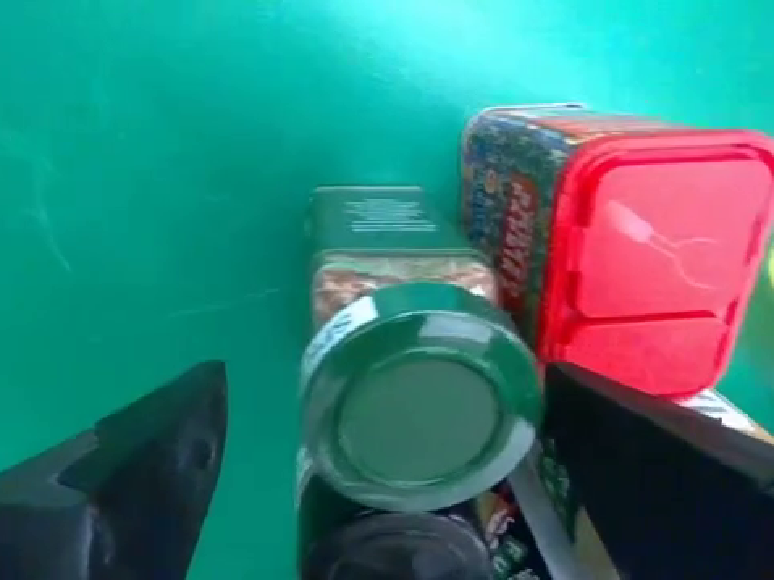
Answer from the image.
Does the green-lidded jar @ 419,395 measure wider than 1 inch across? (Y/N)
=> Y
